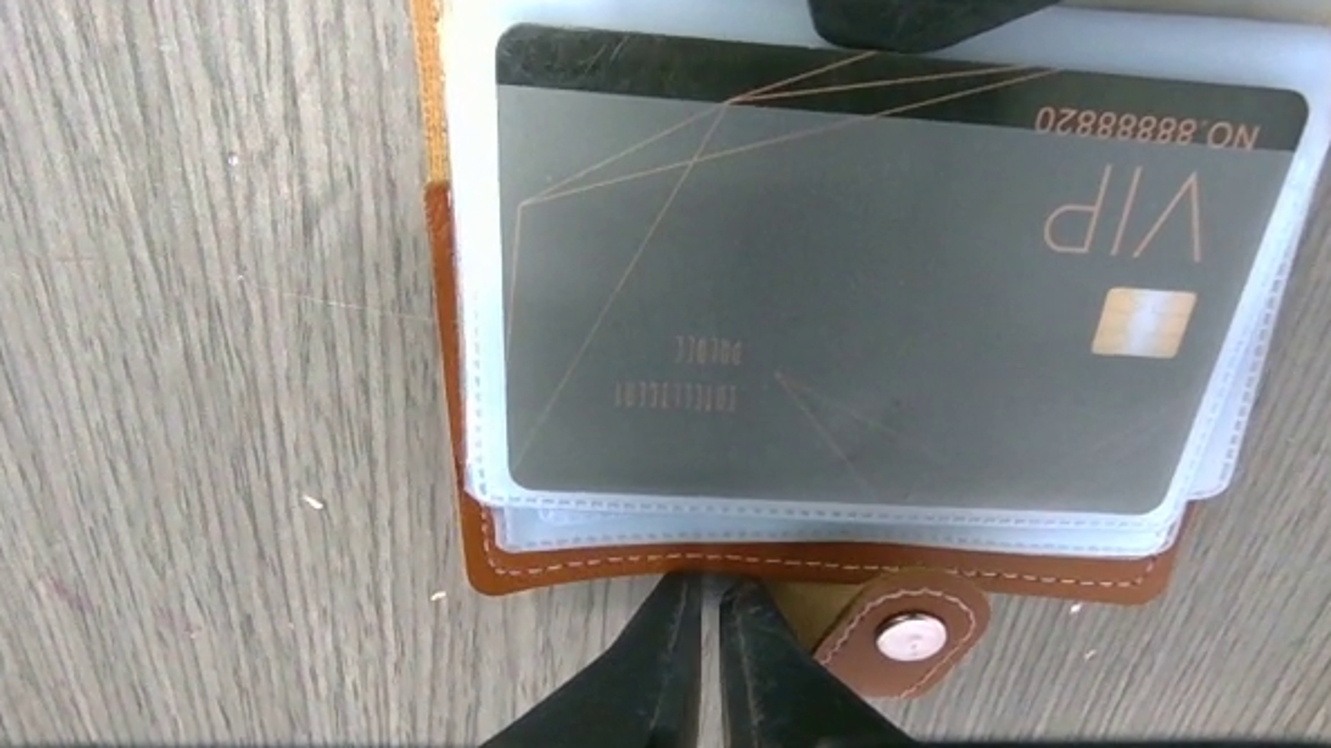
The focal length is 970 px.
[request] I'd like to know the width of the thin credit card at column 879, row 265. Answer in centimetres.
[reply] It's about 5.3 cm across.
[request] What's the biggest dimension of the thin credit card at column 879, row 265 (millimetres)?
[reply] 85 mm or so.
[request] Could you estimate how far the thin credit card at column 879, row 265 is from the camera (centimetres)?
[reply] It's 10.9 cm away.
